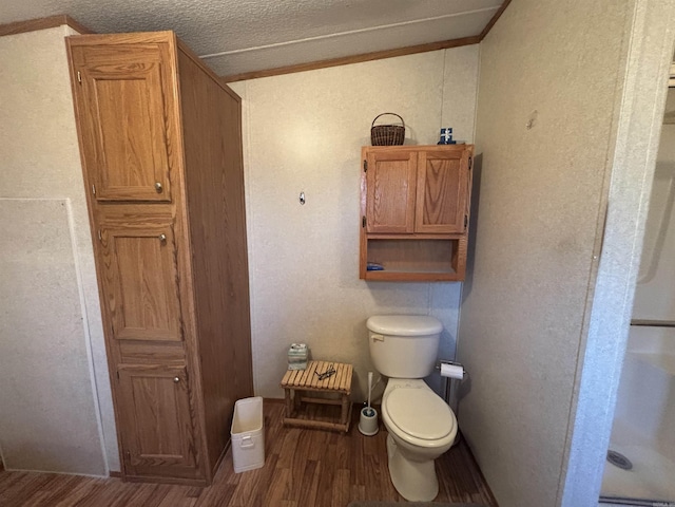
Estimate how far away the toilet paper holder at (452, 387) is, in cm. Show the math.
Opposite edges: (454, 361), (454, 412)
Physical size parallel to the image plane ≈ 35.2 cm
Size in pixels = 412 − 361 = 51 px
Focal length ≈ 260 px
Depth = focal length × physical size / size in pixels = 260 × 35.2 / 51 = 179.5 cm
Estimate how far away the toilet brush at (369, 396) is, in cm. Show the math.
Opposite edges: (369, 371), (370, 416)
Physical size parallel to the image plane ≈ 30.2 cm
Size in pixels = √((370 − 369)² + (416 − 371)²) = 45 px
Depth = focal length × physical size / size in pixels = 260 × 30.2 / 45 = 174.5 cm
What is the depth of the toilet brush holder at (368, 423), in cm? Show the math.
Opposite edges: (368, 406), (368, 436)
Physical size parallel to the image plane ≈ 20.2 cm
Size in pixels = 436 − 406 = 30 px
Depth = focal length × physical size / size in pixels = 260 × 20.2 / 30 = 175.1 cm
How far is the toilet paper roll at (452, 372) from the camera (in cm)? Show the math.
Opposite edges: (440, 369), (464, 373)
Physical size parallel to the image plane ≈ 14.4 cm
Size in pixels = √((464 − 440)² + (373 − 369)²) = 24 px
Depth = focal length × physical size / size in pixels = 260 × 14.4 / 24 = 156.0 cm
